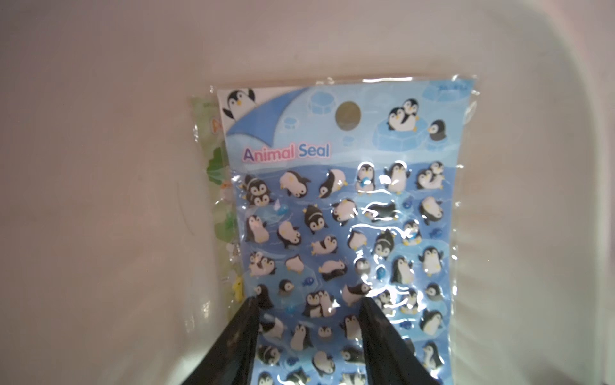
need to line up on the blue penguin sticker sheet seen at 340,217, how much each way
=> Right 1.5 cm, up 3.2 cm.
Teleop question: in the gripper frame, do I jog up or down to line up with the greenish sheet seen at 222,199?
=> Up.
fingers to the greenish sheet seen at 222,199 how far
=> 6.1 cm.
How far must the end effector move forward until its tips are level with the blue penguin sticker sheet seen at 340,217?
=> 2.2 cm.
